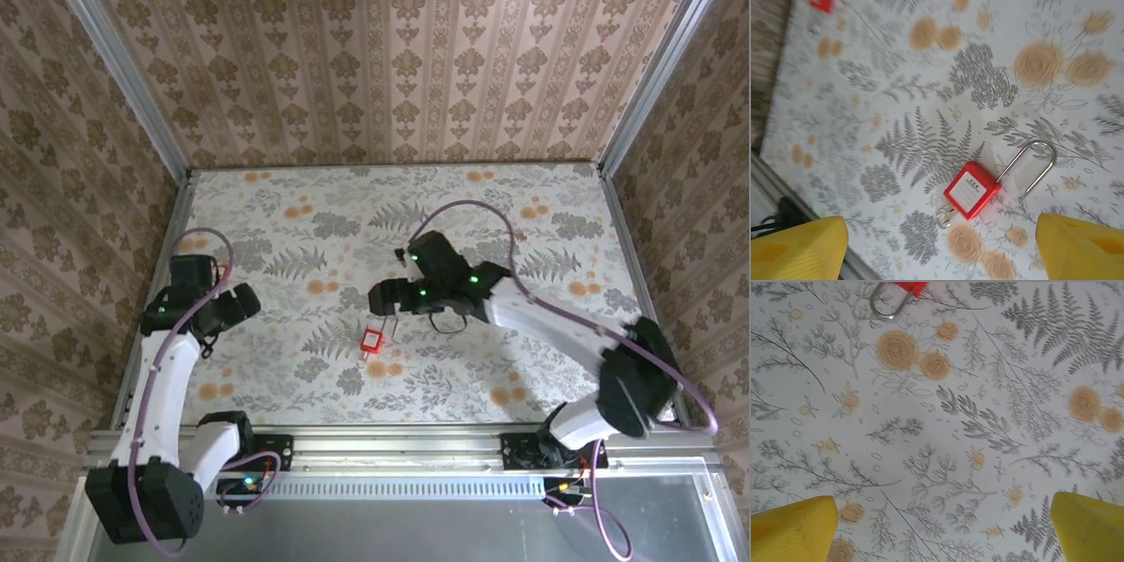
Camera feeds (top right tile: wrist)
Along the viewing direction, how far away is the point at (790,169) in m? Its depth is about 0.440 m.
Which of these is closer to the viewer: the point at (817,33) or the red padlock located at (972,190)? The red padlock located at (972,190) is nearer the lens.
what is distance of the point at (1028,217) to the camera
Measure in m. Looks like 0.210 m.
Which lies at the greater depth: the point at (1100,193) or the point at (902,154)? The more distant is the point at (902,154).
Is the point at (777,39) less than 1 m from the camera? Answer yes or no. yes
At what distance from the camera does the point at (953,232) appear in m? I'd estimate 0.250 m.
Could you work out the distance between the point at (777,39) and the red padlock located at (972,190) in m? Roughly 0.583 m in a straight line.
